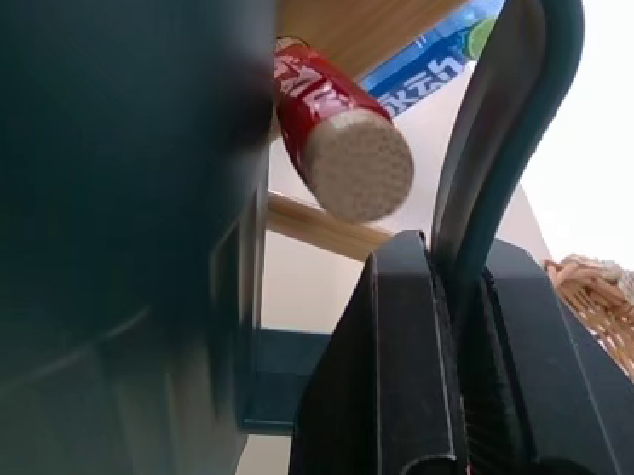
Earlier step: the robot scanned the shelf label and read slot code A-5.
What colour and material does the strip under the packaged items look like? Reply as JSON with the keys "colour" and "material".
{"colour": "light brown", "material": "wood"}
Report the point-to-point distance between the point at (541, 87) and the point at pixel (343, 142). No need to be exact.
19 mm
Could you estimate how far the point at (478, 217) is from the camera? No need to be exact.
71 mm
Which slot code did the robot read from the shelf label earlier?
A-5
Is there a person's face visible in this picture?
No
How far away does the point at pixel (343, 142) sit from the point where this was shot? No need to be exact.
66 mm
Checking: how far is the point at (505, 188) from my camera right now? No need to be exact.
68 mm
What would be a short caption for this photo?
Wrist view of a gripper near packaged goods
